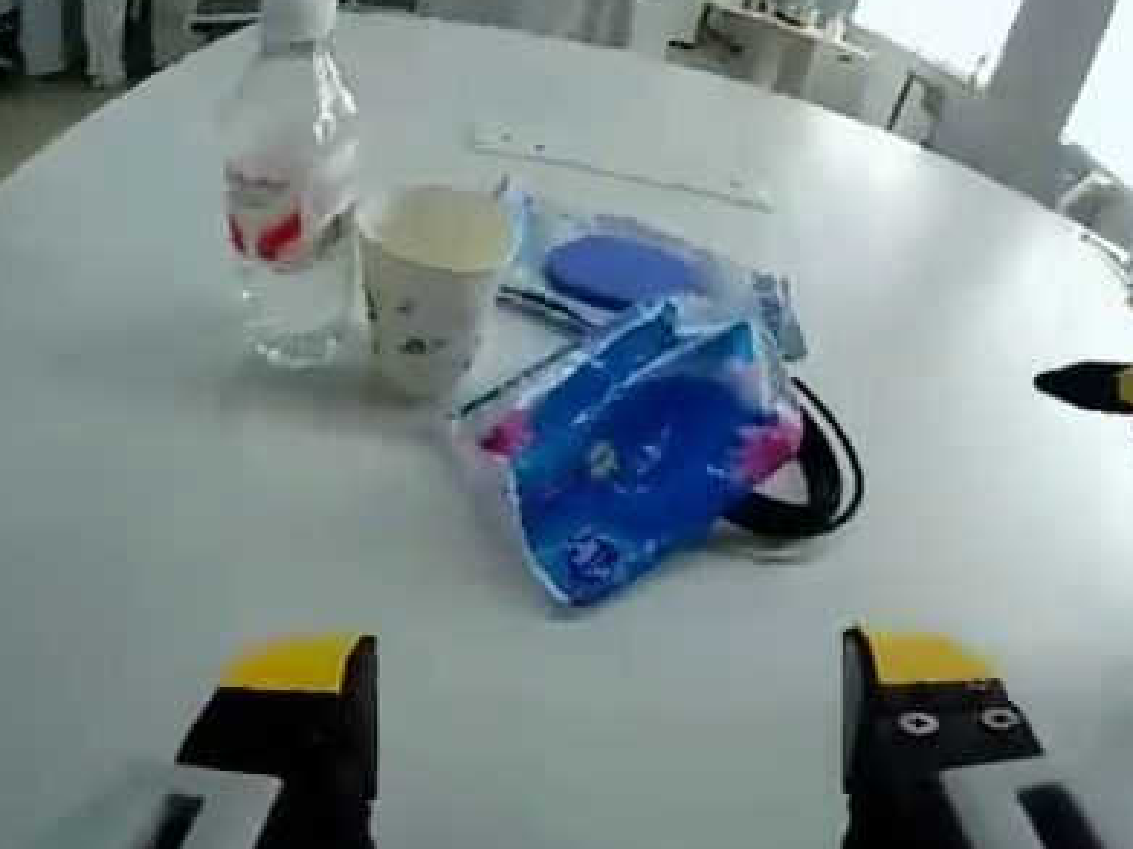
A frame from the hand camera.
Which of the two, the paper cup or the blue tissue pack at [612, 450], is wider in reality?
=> the blue tissue pack
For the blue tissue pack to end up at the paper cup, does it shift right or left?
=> left
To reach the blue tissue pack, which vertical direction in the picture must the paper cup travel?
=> down
